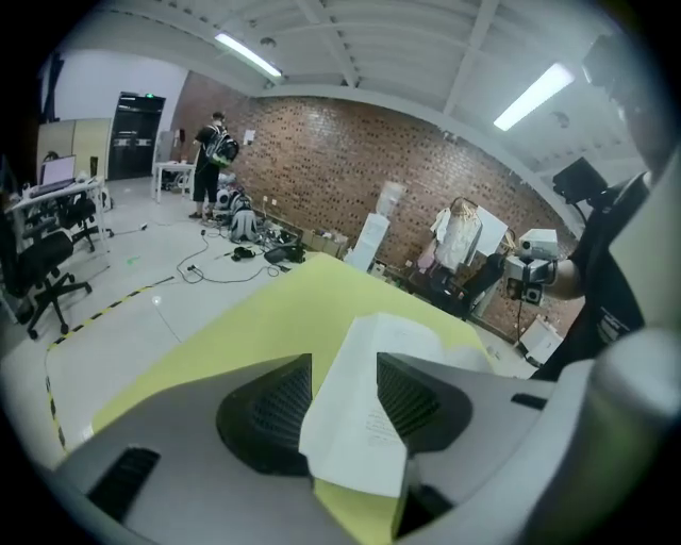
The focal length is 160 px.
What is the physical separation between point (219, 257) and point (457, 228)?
9.125 ft

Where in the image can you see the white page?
(367,414)

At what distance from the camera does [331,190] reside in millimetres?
2480

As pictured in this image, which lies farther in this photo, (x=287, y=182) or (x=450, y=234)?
(x=287, y=182)

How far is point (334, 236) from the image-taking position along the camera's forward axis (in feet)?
7.79

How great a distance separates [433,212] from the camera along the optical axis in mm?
2145

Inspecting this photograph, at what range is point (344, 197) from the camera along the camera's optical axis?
2468 millimetres

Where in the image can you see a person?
(205, 170)

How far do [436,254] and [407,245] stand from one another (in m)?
0.55

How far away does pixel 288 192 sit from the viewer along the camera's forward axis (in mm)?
2703

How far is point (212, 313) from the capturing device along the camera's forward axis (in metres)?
0.96

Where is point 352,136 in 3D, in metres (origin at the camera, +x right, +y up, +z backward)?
(0.119, 2.165, -2.067)

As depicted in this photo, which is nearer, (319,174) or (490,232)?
(490,232)

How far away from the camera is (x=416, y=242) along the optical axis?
2377 millimetres

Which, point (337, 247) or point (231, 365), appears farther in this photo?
point (337, 247)

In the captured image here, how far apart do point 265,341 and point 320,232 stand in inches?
90.99

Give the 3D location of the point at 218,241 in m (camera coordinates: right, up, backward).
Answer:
(-1.569, 0.421, -1.683)

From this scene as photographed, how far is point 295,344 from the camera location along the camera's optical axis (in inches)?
8.96

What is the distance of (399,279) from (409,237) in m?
0.69
